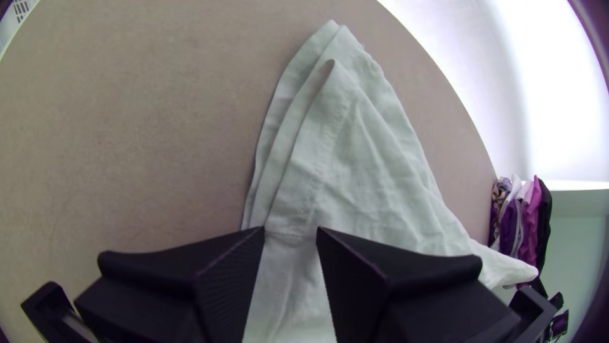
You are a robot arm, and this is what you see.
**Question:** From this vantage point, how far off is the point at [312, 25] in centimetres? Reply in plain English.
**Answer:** 14.0 centimeters.

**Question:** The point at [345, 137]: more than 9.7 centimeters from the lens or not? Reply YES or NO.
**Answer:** YES.

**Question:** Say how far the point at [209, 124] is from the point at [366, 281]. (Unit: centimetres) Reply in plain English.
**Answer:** Roughly 10.0 centimeters in a straight line.

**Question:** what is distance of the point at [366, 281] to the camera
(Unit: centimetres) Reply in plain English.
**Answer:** Estimated at 5.4 centimeters.

